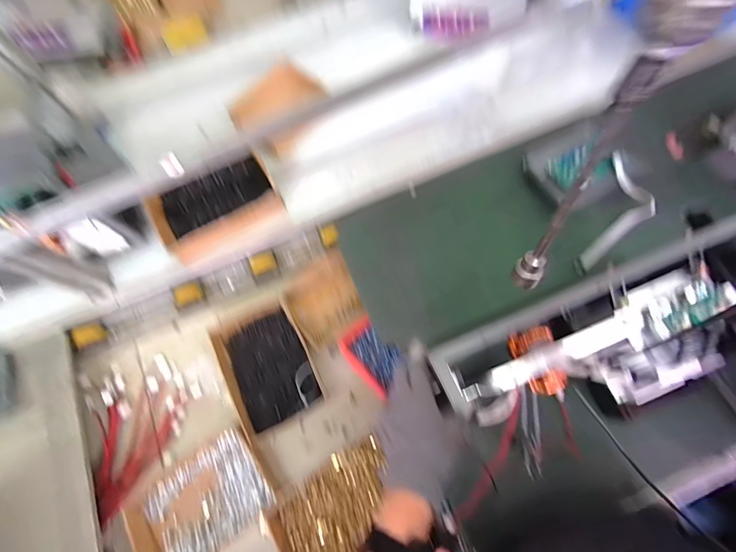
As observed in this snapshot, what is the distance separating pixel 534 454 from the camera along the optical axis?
542mm

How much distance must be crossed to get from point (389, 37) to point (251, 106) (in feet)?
1.226

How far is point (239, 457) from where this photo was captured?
0.642 meters

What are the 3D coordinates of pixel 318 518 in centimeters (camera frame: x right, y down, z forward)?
(-7.8, 38.9, 59.8)

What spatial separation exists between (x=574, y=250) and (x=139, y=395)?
2.729 ft

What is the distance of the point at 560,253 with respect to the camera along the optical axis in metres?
0.645

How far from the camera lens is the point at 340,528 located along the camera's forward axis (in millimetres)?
592

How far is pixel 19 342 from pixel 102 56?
0.645 meters

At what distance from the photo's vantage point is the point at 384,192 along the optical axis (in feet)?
2.371

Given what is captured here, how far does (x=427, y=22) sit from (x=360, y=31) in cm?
16.6

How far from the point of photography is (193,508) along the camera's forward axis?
630 millimetres

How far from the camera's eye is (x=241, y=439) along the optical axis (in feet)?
2.081

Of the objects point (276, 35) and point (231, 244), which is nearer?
point (231, 244)

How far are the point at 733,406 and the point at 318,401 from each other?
2.145ft

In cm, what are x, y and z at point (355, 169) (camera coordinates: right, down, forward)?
(-2.4, -21.4, 75.1)

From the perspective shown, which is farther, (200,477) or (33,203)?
(200,477)

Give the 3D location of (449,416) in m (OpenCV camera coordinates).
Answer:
(0.090, 0.154, 0.407)

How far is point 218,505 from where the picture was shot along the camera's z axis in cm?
63.1

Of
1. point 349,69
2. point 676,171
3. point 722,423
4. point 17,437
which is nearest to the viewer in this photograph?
point 722,423

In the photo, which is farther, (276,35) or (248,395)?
(276,35)

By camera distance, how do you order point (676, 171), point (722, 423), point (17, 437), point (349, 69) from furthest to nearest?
1. point (349, 69)
2. point (676, 171)
3. point (17, 437)
4. point (722, 423)

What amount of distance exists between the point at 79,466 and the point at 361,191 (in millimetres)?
665

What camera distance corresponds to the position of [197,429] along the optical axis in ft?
2.215
